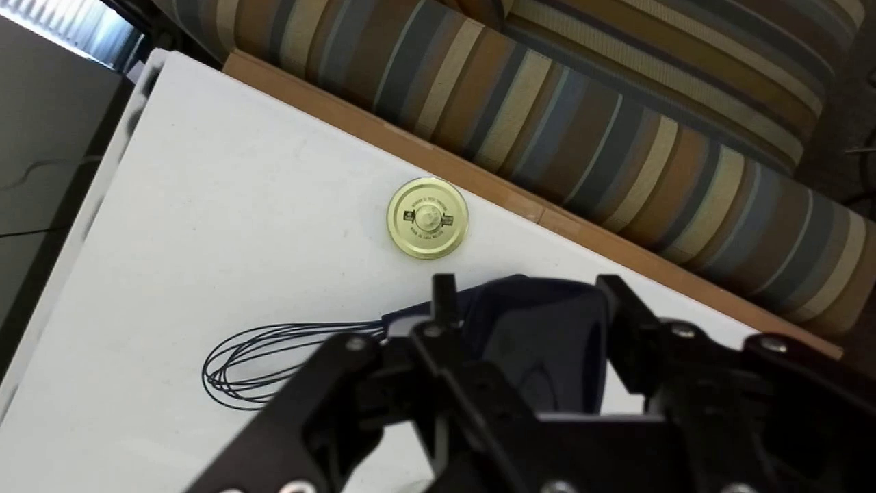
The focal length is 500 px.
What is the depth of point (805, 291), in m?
0.470
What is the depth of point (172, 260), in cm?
41.3
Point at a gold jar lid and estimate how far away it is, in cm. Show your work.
Pixel: (427, 214)
Edge pixels: (427, 177), (427, 259)
Apparent span = 259 - 177 = 82 px
Actual span ~ 6.7 cm
Distance from the camera = focal length * actual span / apparent span = 500 * 6.7 / 82 = 40.9 cm
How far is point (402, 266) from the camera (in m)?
0.418
